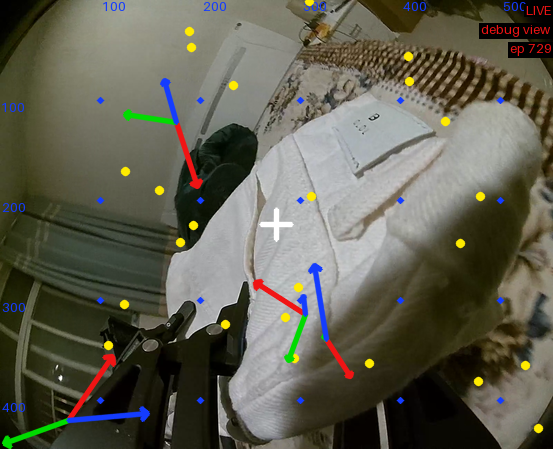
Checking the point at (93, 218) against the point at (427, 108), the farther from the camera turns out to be the point at (93, 218).
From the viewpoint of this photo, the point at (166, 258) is 170.5 cm away.
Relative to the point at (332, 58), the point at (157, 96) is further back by 66.7 cm.
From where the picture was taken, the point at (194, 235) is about 90.0 cm away.
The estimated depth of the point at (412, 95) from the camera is 18.3 cm.
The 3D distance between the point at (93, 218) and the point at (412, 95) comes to 233.6 cm.
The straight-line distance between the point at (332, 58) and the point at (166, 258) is 184.8 cm.
